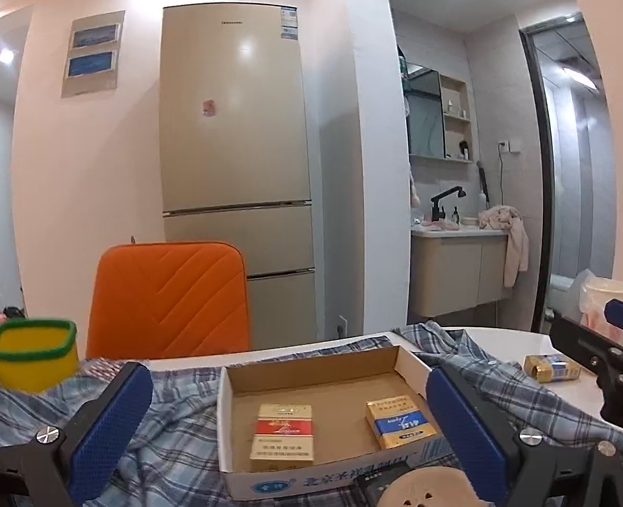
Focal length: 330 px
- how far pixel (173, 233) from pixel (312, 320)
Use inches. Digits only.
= 23.8
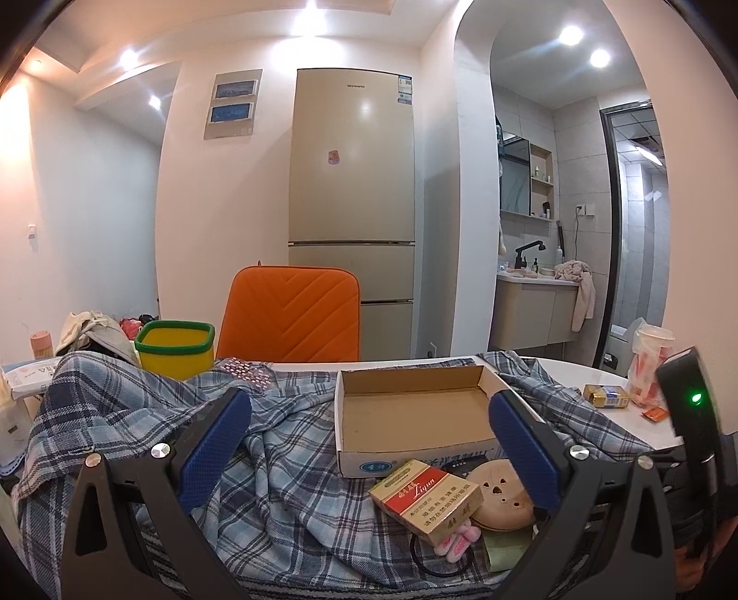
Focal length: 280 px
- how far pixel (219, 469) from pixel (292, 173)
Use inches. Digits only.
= 44.3
